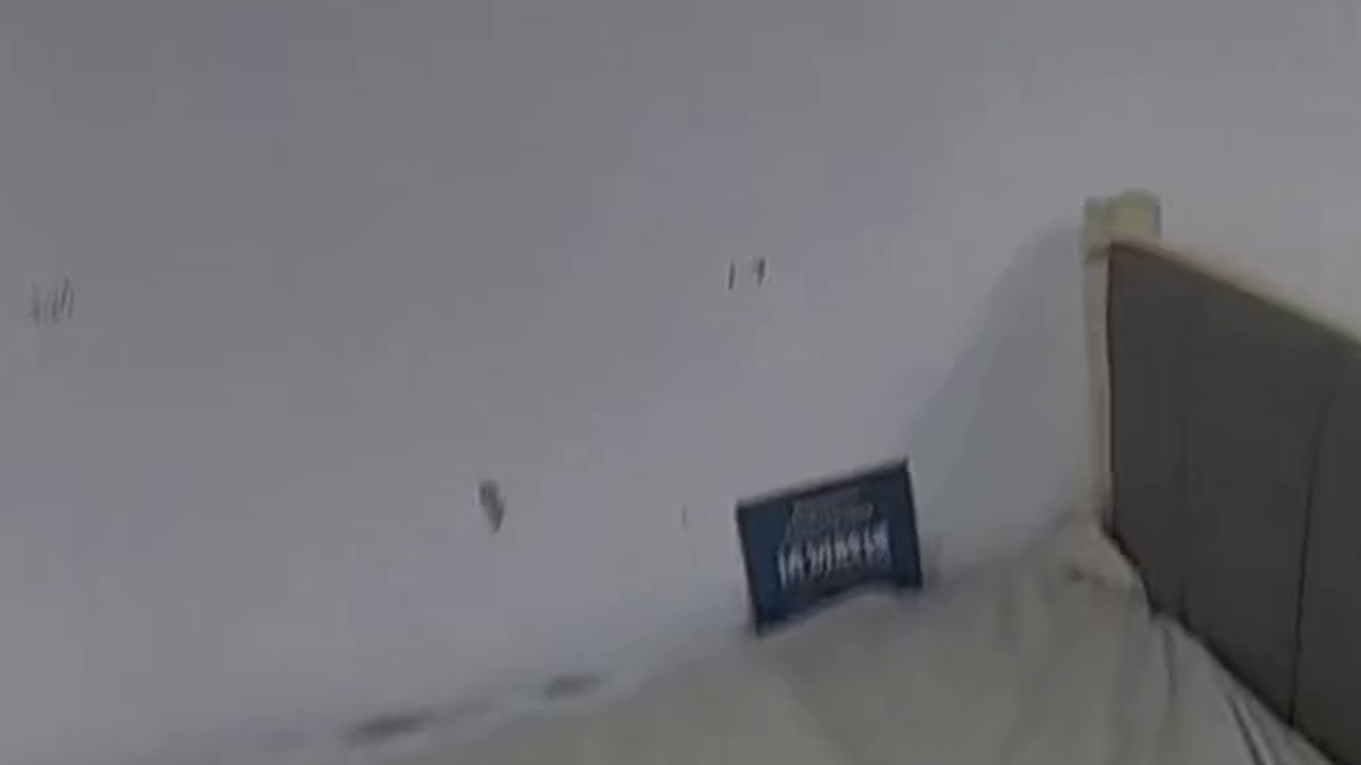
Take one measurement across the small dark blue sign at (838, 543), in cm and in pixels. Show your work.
True size ≈ 17.6 cm
Edge pixels: (747, 568), (917, 522)
Apparent size = √((917 - 747)² + (568 - 522)²) = 176 px
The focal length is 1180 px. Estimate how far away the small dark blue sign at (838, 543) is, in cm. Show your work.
Depth = focal length × true size / apparent size = 1180 × 17.6 / 176 = 118.0 cm
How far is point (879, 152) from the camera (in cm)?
99.5
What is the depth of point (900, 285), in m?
1.039
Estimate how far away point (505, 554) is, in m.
1.096
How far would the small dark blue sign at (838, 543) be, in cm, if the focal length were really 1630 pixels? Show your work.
Depth = focal length × true size / apparent size = 1630 × 17.6 / 176 = 163.0 cm
